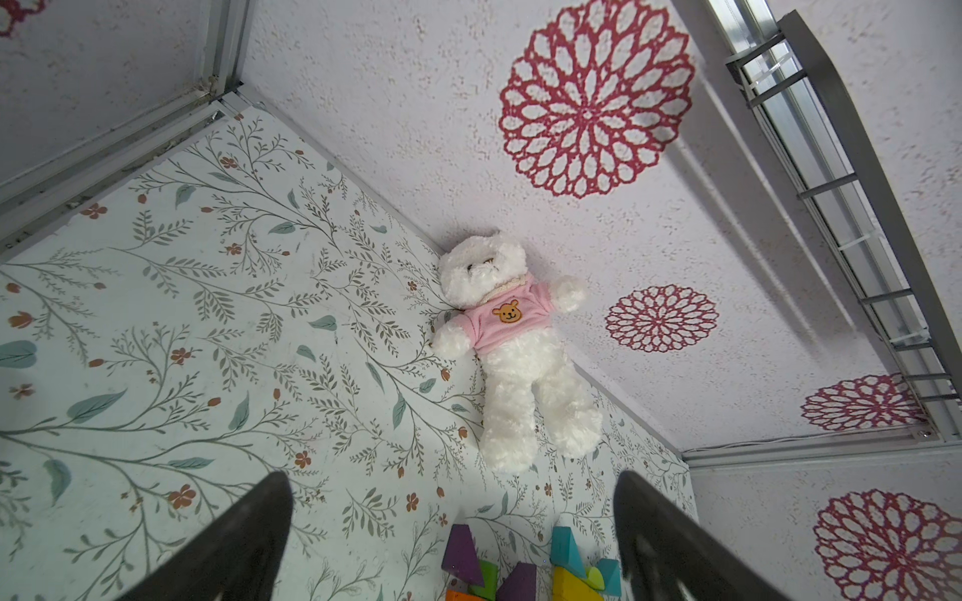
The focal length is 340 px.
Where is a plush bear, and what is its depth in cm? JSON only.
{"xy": [502, 326], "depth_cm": 45.5}
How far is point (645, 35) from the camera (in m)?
0.333
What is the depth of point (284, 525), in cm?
7.7
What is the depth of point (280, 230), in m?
0.390
